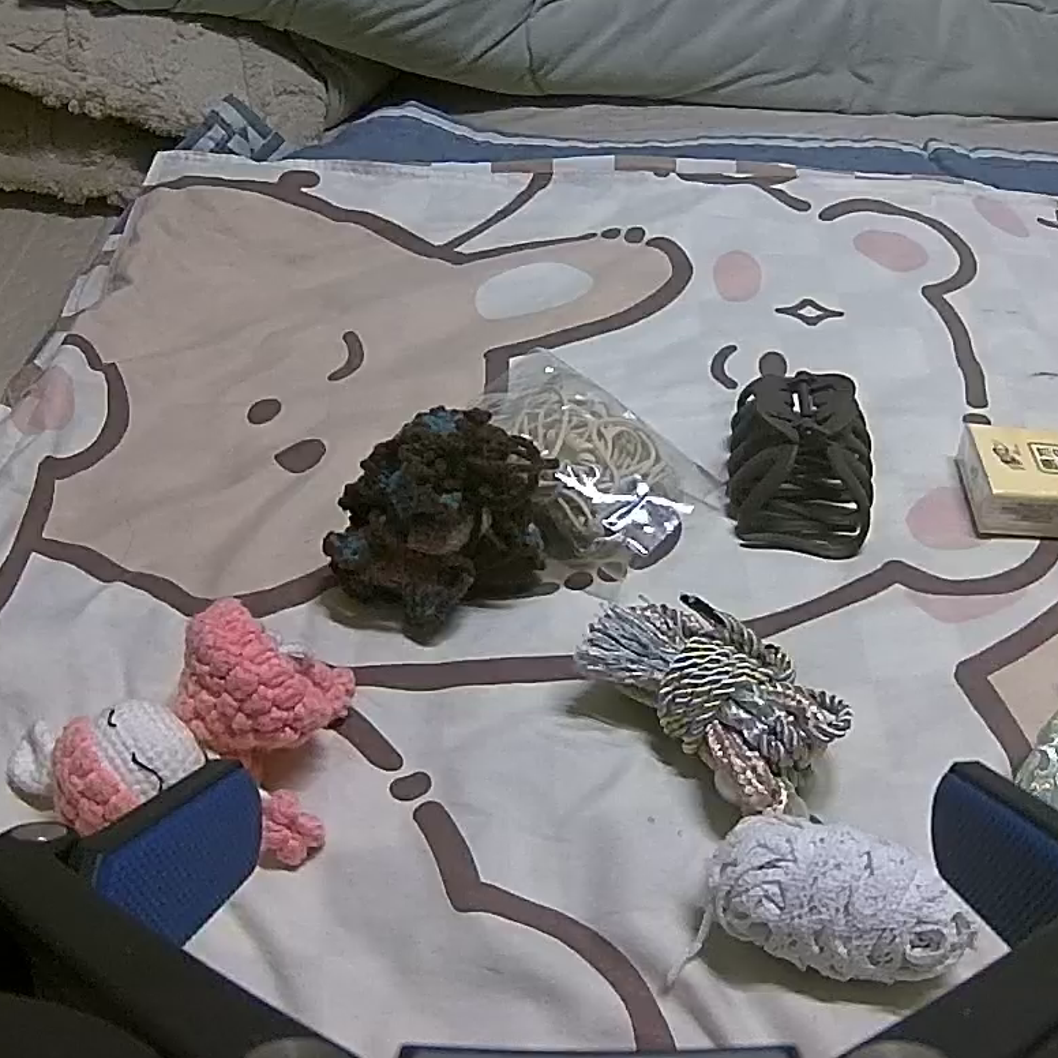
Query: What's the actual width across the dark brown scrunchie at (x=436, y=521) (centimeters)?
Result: 8.5 centimeters
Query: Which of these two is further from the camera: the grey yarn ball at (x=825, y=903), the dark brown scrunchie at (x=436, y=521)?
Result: the dark brown scrunchie
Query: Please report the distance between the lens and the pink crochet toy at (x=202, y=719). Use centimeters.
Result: 32.5 centimeters
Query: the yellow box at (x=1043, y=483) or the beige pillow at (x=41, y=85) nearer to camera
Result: the yellow box
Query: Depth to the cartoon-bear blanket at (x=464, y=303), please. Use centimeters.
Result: 55.6 centimeters
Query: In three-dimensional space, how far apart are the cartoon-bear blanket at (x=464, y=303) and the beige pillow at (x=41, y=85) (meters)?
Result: 0.392 meters
